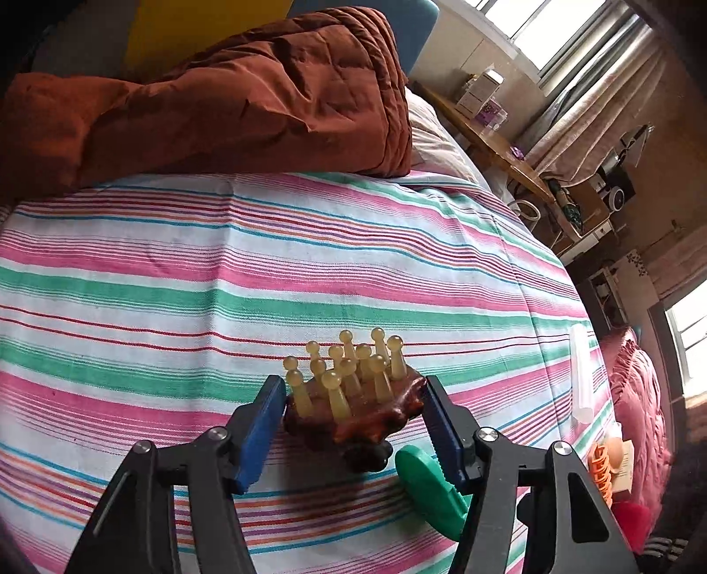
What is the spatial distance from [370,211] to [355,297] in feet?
0.296

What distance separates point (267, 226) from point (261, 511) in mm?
167

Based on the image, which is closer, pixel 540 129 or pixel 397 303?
pixel 397 303

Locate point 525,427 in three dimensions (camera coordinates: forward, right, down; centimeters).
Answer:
(19.6, 16.1, 11.0)

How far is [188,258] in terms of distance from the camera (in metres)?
0.135

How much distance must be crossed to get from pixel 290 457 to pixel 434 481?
0.072 m

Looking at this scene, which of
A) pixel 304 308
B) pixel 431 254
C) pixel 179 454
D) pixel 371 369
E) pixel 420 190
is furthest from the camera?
pixel 420 190

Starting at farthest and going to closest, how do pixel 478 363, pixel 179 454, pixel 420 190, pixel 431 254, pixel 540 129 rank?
pixel 540 129, pixel 420 190, pixel 431 254, pixel 478 363, pixel 179 454

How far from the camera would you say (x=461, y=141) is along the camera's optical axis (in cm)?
62.7

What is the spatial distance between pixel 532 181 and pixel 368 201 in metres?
0.814

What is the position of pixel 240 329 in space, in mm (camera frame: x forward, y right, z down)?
(131, -57, 11)

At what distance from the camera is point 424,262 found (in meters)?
0.220

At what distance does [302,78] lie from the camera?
17.7 cm

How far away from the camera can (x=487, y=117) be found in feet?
2.555

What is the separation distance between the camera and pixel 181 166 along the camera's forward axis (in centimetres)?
14.7

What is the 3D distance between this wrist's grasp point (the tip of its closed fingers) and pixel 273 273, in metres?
0.077

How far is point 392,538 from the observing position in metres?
0.112

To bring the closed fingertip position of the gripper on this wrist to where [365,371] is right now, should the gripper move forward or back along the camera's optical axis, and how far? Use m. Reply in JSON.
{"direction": "back", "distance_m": 0.020}

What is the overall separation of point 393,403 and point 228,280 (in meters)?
0.106

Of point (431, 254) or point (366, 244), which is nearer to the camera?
point (366, 244)

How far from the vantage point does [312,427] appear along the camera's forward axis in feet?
0.325

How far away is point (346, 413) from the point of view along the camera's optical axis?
0.318 feet

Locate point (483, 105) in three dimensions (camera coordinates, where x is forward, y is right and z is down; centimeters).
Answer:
(63.7, 44.3, -68.1)

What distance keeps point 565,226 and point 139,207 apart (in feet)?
5.664

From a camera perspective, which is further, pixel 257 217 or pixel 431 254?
pixel 431 254

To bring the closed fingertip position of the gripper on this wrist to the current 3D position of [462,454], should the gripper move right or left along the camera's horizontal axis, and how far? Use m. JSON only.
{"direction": "right", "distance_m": 0.034}

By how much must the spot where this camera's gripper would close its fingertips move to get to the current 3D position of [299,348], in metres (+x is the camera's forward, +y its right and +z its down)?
(0.013, -0.027, -0.013)
